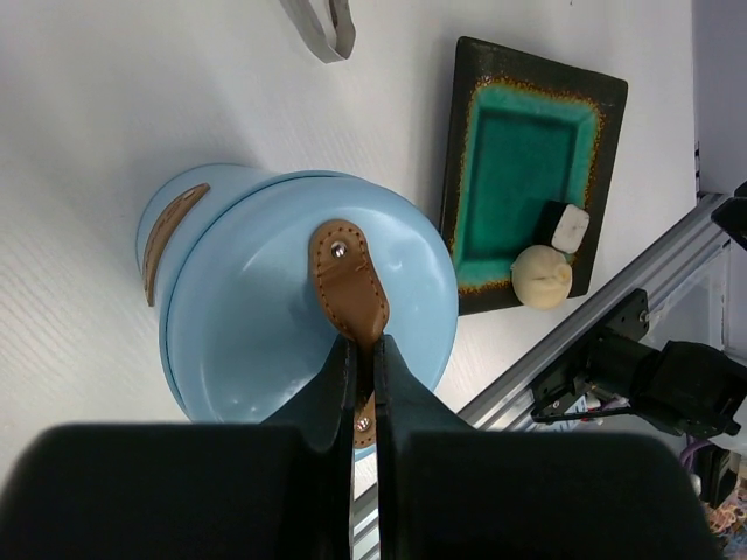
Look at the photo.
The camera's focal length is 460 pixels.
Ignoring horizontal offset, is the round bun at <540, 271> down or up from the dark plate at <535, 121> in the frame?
Down.

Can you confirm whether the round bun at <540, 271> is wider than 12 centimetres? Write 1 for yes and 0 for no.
0

